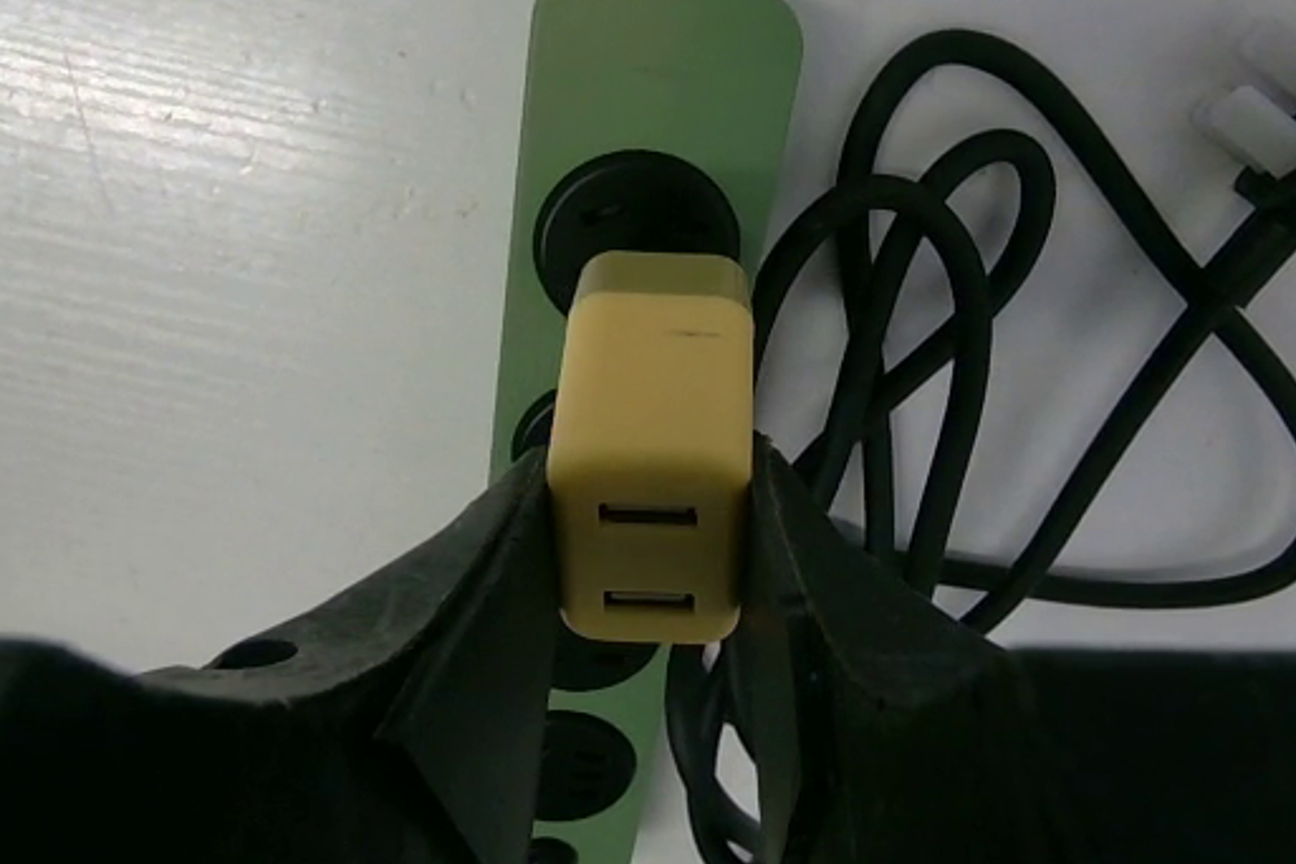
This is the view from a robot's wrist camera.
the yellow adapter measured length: 5.5cm
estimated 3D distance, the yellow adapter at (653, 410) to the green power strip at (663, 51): 7.0cm
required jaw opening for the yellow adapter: 2.5cm
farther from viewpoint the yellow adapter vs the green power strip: the green power strip
